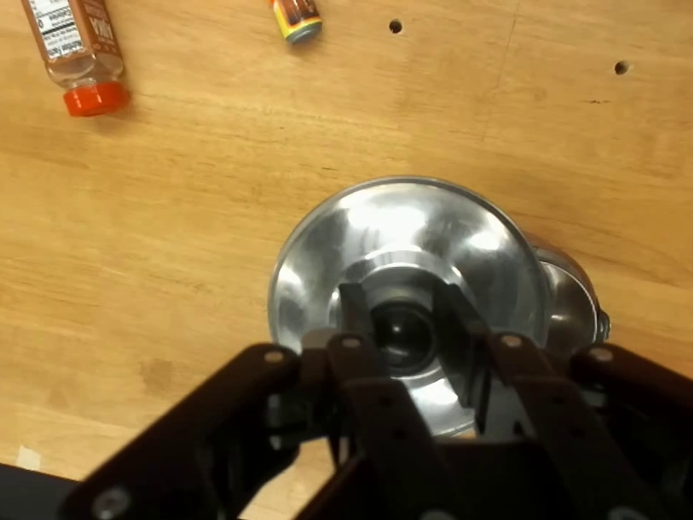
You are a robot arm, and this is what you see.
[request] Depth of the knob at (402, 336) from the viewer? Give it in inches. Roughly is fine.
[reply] Approximately 7 in.
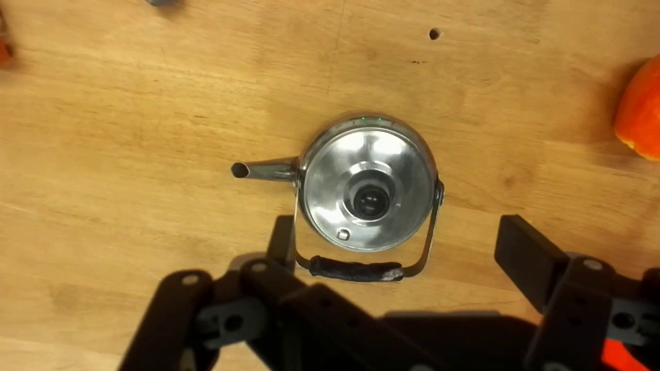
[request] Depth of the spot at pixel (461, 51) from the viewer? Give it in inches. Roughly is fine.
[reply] Approximately 13 in.
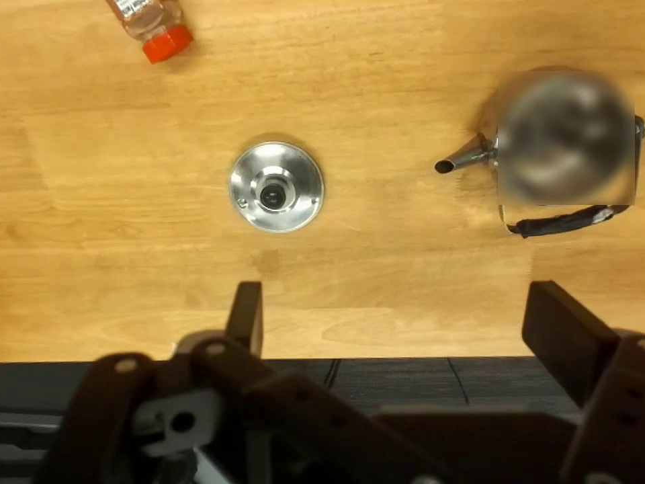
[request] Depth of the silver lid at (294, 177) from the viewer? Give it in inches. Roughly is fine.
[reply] Approximately 19 in.
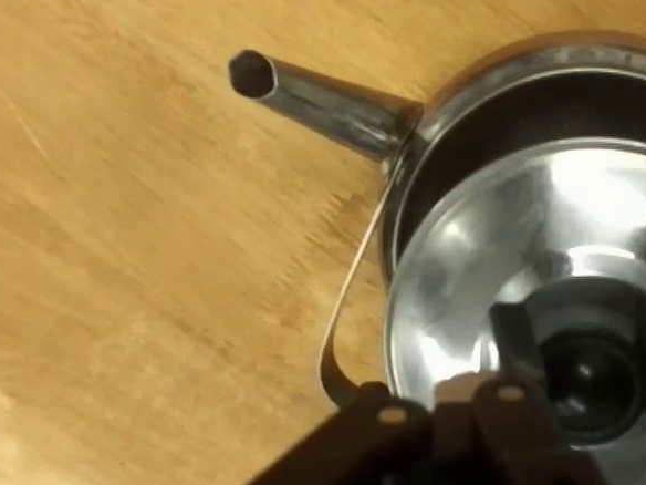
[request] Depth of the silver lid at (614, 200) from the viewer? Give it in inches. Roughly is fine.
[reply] Approximately 7 in.
